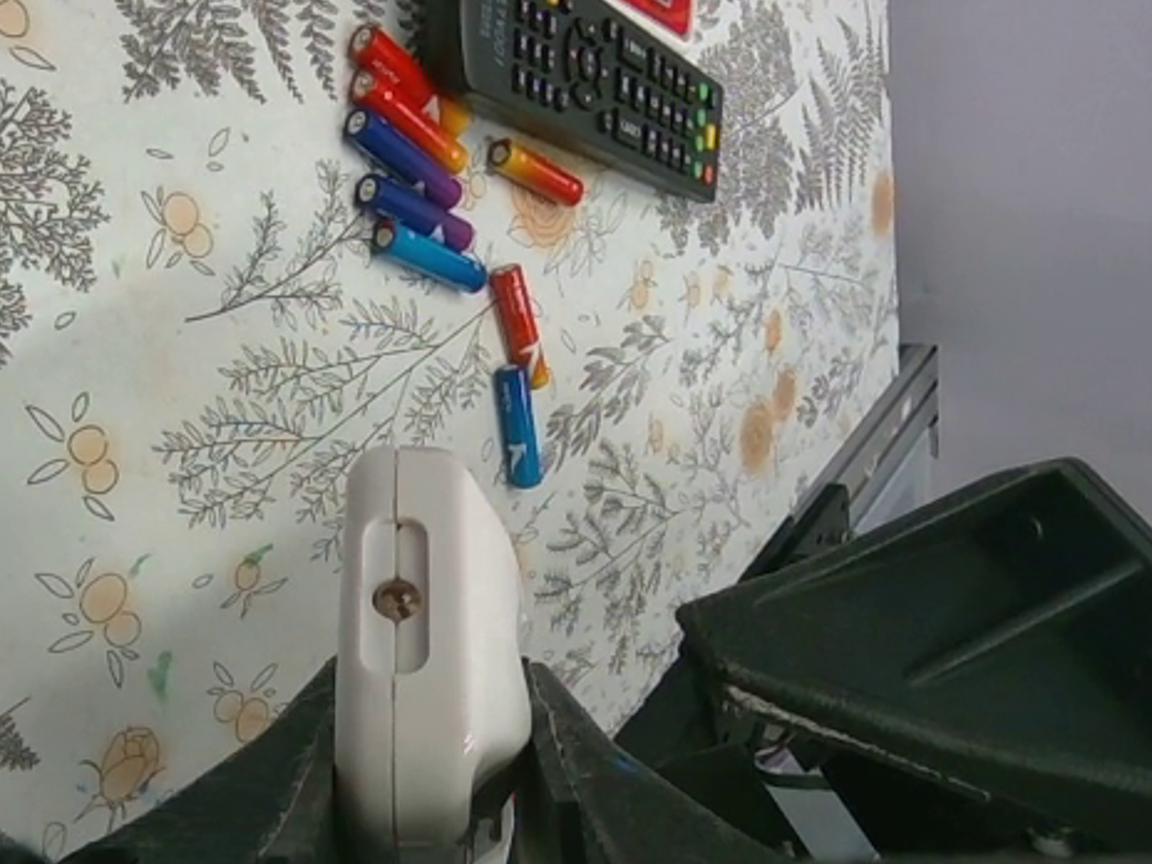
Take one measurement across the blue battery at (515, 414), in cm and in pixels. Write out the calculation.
Real size ~ 4.4 cm
Endpoints: (508, 366), (527, 488)
Apparent size = sqrt((527 - 508)**2 + (488 - 366)**2) = 123 px
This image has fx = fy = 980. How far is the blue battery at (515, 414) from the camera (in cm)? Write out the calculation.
Distance from the camera = focal length * real size / apparent size = 980 * 4.4 / 123 = 35.1 cm
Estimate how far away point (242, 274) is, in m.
0.250
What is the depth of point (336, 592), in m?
0.292
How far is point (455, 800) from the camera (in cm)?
10.2
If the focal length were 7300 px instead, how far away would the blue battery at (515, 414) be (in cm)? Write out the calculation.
Distance from the camera = focal length * real size / apparent size = 7300 * 4.4 / 123 = 261.1 cm
